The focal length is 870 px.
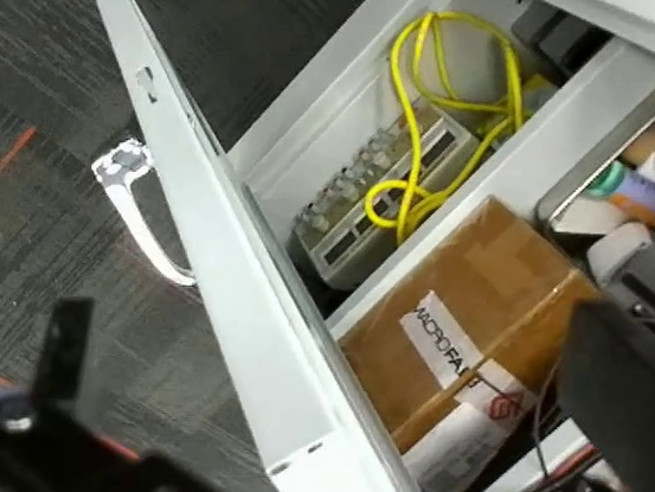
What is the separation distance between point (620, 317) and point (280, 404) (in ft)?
0.410

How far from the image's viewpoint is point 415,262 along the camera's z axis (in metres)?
1.065

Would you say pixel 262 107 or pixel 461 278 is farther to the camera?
pixel 262 107

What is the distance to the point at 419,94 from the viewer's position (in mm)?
1316

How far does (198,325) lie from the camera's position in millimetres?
1483

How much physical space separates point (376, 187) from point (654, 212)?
1.124 ft

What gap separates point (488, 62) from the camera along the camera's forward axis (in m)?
1.313

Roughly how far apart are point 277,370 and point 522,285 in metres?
0.715

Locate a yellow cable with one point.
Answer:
(418, 148)

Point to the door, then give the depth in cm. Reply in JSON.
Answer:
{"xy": [217, 278], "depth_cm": 32.4}

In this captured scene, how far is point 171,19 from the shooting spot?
1208 mm

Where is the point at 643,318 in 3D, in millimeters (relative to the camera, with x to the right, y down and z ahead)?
(360, 84, 1102)

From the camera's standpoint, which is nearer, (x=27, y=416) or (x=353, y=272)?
(x=27, y=416)

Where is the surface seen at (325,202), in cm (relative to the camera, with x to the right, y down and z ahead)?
(-0.6, -6.5, 131.4)

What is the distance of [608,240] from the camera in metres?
1.118

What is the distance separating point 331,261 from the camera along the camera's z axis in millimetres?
1282

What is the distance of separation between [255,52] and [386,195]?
28.3 centimetres

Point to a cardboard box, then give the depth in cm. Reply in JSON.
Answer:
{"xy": [466, 326], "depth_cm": 97.0}

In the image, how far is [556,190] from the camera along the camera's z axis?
3.491ft

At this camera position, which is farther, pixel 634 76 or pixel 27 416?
pixel 634 76
